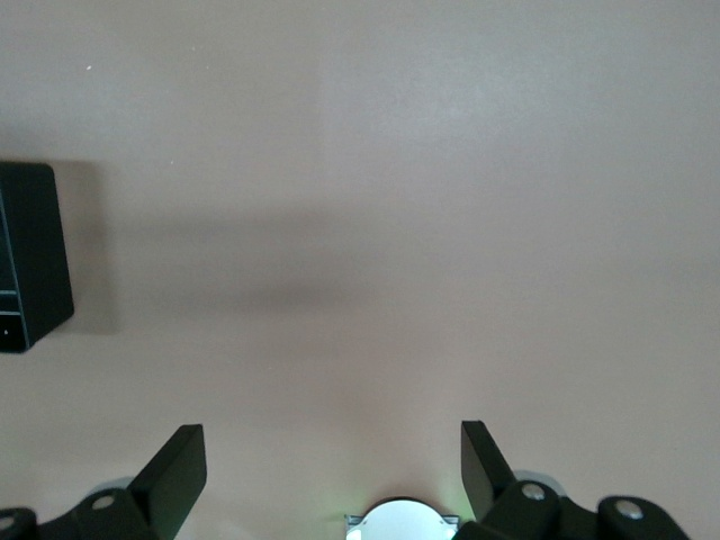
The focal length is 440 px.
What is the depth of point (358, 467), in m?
0.70
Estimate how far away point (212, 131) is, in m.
0.56
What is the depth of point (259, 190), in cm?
58.4
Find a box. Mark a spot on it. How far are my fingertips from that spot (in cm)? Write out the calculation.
Where the fingertips would meet: pixel (334, 430), depth ≈ 16.4 cm
Box: pixel (28, 253), depth ≈ 53.6 cm
Ahead = object depth − fingertip depth = 53.6 − 16.4 = 37.2 cm
Right of the fingertips ≈ -40.5 cm
Down from the fingertips ≈ -8.2 cm
Straight-line distance = √(ahead² + right² + down²) = √(37.2² + (-40.5)² + (-8.2)²) = 55.6 cm
